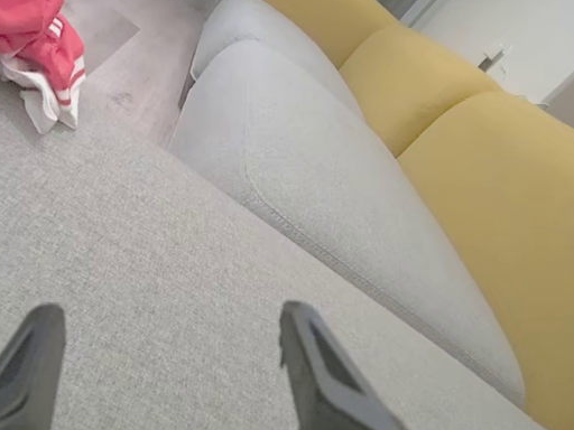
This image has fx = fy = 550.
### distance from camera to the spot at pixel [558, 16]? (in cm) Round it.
224 cm

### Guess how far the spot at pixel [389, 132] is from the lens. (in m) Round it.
1.89 m

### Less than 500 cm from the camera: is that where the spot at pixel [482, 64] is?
Yes

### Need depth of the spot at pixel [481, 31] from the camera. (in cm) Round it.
267 cm

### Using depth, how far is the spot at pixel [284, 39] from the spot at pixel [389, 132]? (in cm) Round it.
46 cm

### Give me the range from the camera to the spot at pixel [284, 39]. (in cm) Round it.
189 cm

